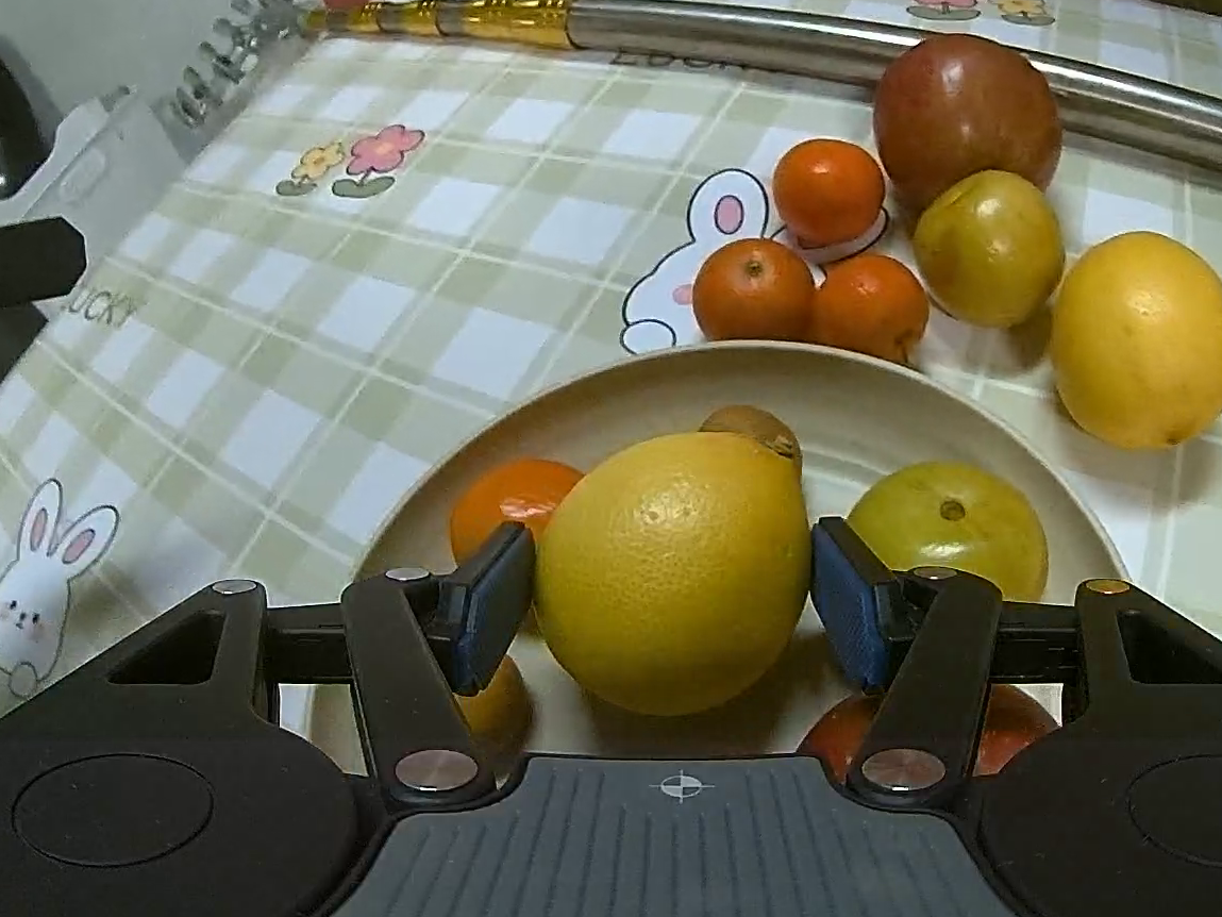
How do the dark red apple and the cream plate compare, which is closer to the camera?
the cream plate
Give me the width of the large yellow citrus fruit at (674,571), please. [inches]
1.8 inches
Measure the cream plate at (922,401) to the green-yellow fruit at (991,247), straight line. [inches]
2.0 inches
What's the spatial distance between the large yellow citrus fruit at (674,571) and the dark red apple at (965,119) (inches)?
6.9 inches
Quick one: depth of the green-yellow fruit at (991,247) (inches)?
8.2 inches
